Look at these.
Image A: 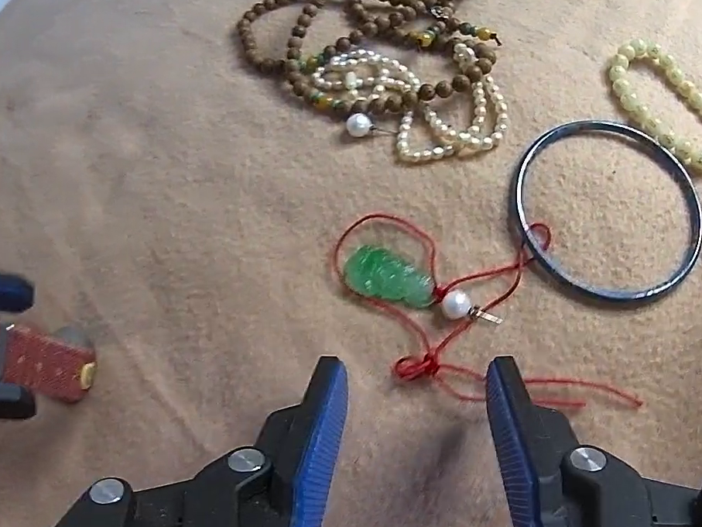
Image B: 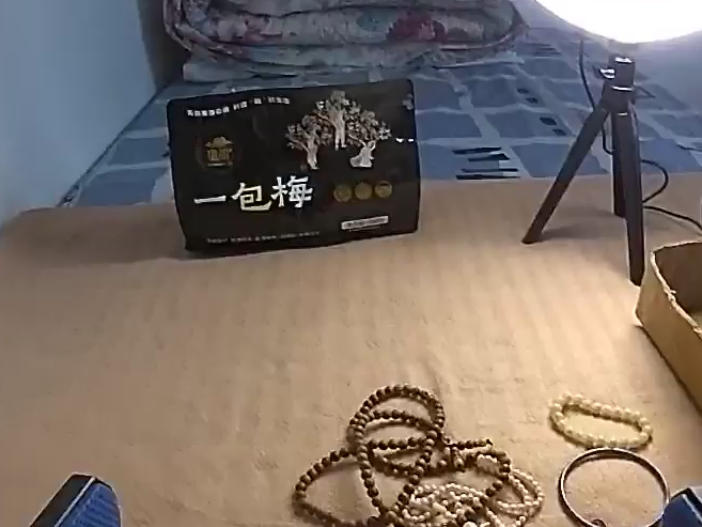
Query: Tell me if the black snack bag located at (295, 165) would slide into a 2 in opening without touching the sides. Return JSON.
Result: {"estimate": false}
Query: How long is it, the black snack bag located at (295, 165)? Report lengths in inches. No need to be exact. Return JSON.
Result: {"estimate_in": 9}
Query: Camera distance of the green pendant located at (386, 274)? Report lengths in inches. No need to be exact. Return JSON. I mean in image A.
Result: {"estimate_in": 6}
